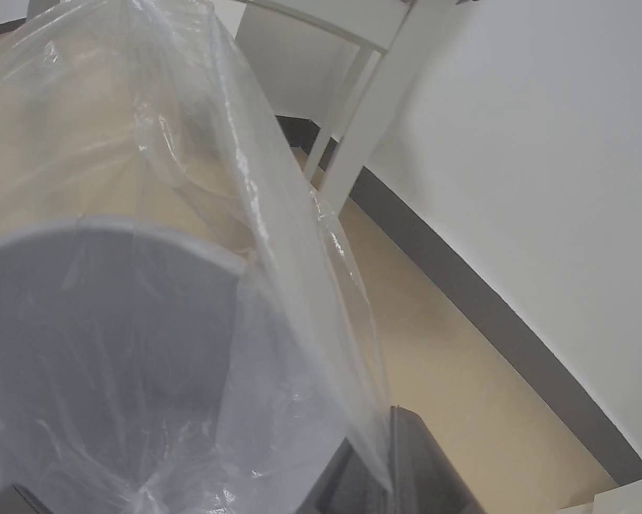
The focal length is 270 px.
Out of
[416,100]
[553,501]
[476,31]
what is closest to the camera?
[553,501]

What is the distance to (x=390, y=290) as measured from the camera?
0.51m

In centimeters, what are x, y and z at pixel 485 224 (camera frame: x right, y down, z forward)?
(31.4, -6.7, 46.1)

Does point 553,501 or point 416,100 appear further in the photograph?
point 416,100

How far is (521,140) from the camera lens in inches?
14.66

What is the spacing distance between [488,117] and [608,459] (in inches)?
31.22

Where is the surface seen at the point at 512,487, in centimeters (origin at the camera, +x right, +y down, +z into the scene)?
(27.9, 36.7, 26.9)

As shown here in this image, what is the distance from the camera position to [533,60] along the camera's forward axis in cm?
31.5

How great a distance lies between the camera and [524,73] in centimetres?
33.5

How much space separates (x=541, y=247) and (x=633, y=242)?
0.17 metres

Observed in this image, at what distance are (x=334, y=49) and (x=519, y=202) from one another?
23.31 inches

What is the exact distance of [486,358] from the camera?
456 mm

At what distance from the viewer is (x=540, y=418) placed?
37.4 cm

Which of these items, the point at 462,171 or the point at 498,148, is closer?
the point at 498,148

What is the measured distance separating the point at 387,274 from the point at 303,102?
1.728 ft

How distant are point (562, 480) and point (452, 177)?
0.65 metres

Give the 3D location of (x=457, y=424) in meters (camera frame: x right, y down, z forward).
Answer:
(0.201, 0.263, 0.342)

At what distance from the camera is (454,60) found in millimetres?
427

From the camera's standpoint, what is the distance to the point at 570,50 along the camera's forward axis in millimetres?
261

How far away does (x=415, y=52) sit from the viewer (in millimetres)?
163

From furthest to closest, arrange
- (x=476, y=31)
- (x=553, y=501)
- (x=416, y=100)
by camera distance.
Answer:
1. (x=416, y=100)
2. (x=476, y=31)
3. (x=553, y=501)

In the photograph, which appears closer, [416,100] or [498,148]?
[498,148]

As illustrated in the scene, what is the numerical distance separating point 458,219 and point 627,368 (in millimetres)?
458
